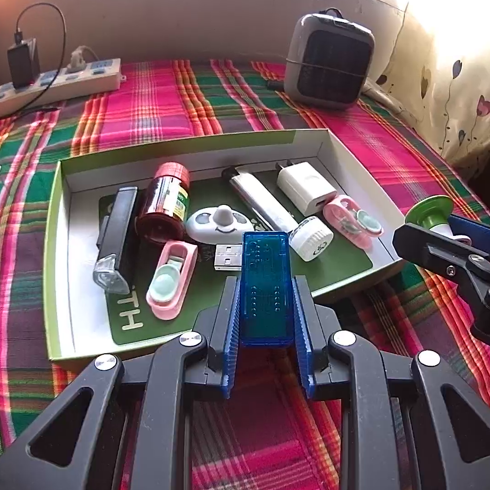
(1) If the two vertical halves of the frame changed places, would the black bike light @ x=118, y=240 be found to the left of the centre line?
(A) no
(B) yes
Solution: (A)
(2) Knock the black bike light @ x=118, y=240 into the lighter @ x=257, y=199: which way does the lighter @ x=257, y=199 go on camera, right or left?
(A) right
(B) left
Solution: (A)
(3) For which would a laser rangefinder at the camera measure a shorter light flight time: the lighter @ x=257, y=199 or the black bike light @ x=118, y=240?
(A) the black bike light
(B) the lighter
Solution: (A)
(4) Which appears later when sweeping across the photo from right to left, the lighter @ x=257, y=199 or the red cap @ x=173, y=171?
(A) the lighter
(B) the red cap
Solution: (B)
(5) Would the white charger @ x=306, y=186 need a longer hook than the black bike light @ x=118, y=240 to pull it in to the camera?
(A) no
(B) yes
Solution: (B)
